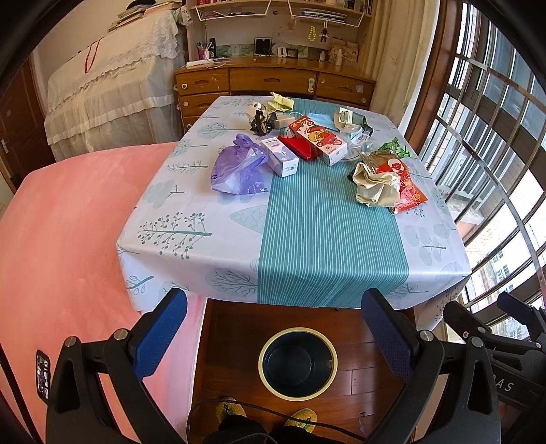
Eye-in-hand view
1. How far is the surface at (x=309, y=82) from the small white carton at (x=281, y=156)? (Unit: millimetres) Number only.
913
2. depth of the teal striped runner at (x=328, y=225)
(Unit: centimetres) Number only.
31.4
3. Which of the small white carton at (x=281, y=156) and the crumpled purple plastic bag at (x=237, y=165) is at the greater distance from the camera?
small white carton
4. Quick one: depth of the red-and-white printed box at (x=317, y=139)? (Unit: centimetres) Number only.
39.0
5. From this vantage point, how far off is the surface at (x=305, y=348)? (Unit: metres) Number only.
0.739
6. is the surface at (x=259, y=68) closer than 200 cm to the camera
yep
